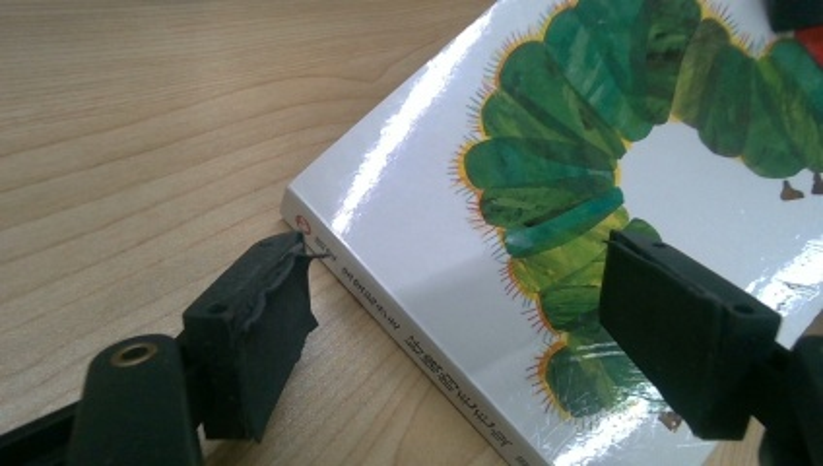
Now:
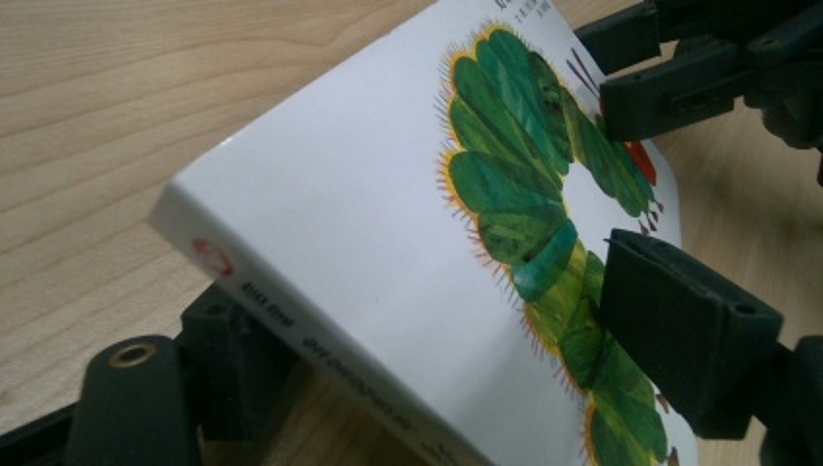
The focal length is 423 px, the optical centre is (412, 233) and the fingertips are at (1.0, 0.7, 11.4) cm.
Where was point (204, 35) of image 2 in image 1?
[273, 73]
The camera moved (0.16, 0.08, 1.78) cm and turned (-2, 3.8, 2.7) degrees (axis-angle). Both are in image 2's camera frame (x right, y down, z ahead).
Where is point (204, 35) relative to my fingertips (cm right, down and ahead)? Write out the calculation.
Match in image 1: (273, 73)
Lens distortion: small
Corrected for the turn = (273, 73) rotated by (2, -3.8, -2.7) degrees = (231, 59)
Disparity in x = 231 - 204 = 27 px
Pixels from centre = 231 - 412 = -181 px
Depth = (focal length * move right - pixels from centre * move ahead) / disparity = (423 * 0.16 - (-181) * 1.78) / 27 = (67.68 - (-322.18)) / 27 = 389.86 / 27 = 14.4 cm
Right of the camera = (x - centre x) * depth / focal length = (204 - 412) * 14.4 / 423 = -7.1 cm
Down from the camera = (y - centre y) * depth / focal length = (35 - 233) * 14.4 / 423 = -6.7 cm
Offset = (right, down, depth) - fingertips = (-7.1, -6.7, 14.4) - (1.0, 0.7, 11.4) = (-8.1, -7.4, 3.0) cm
Between the fingers? no
